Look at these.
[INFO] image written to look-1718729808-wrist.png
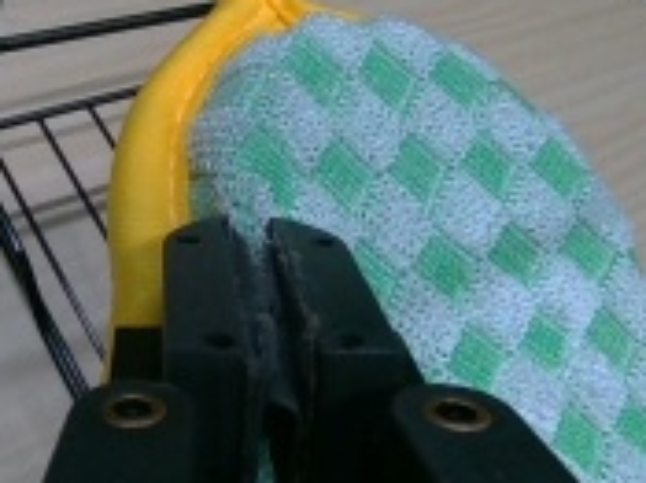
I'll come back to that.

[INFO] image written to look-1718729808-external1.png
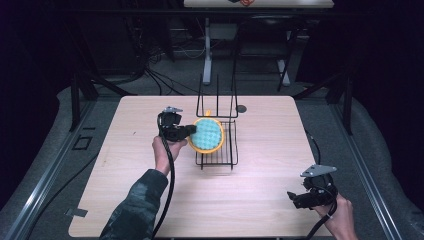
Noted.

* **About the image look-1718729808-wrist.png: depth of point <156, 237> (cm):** 12
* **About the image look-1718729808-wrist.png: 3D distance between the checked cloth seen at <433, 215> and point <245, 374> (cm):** 7
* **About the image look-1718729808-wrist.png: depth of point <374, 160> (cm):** 14
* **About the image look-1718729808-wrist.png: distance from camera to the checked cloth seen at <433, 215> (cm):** 15
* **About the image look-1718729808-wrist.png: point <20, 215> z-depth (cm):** 26
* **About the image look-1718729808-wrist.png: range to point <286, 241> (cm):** 11
